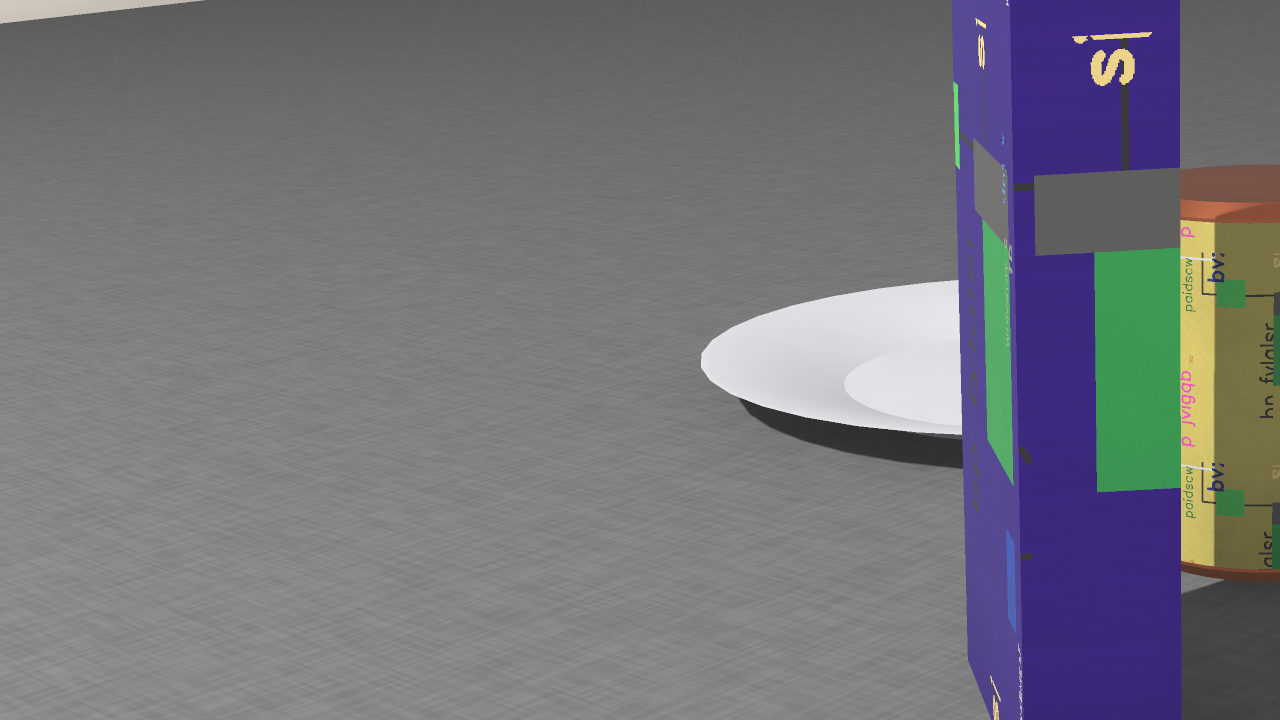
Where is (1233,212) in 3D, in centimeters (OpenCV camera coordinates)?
(16.4, -4.1, 64.4)

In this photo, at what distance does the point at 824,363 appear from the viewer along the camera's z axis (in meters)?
0.922

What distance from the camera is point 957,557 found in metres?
0.704

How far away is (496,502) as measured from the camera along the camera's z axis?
0.787 meters

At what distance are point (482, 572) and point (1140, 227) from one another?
28.4cm

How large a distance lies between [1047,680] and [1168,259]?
98 millimetres

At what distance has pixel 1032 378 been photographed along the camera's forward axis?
0.505 meters

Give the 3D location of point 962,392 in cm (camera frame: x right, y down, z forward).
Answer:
(8.3, 0.8, 60.0)

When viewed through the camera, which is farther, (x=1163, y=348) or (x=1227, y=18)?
(x=1227, y=18)

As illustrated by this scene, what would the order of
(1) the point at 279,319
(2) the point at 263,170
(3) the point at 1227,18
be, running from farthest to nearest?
(3) the point at 1227,18, (2) the point at 263,170, (1) the point at 279,319

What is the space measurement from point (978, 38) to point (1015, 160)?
52 mm

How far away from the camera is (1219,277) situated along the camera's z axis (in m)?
0.648

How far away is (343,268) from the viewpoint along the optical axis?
121.4 cm

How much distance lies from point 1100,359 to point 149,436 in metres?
0.490

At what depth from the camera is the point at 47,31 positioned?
2.804 metres

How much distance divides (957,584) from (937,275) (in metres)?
0.447

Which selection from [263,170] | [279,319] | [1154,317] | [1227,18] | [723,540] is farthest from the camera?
[1227,18]

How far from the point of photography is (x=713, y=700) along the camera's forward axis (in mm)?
604

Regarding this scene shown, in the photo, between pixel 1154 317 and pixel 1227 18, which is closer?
pixel 1154 317

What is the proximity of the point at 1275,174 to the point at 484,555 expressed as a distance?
0.875 feet

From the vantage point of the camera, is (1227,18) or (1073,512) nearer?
(1073,512)

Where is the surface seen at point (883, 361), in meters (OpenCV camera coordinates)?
(0.097, 0.001, 0.934)

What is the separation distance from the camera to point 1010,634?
537 mm
